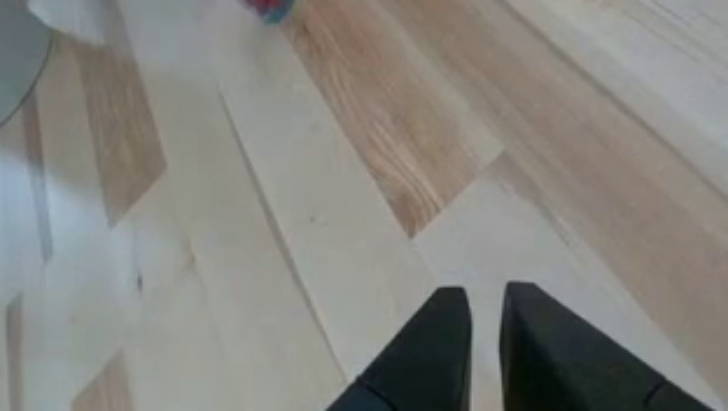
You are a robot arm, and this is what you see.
Quick one: pixel (325, 120) nearer the lens than pixel (638, 267)? (yes/no)
no
Quick one: pixel (519, 29) nearer the lens than pixel (673, 316)? (yes/no)
no
Quick one: pixel (652, 244) nearer the lens than pixel (194, 276)? (yes/no)
yes
What's the 3D distance pixel (194, 276) to pixel (390, 162)? Use cm.
10.4 cm
Camera distance of pixel (390, 162)? Use cm.
27.2 cm
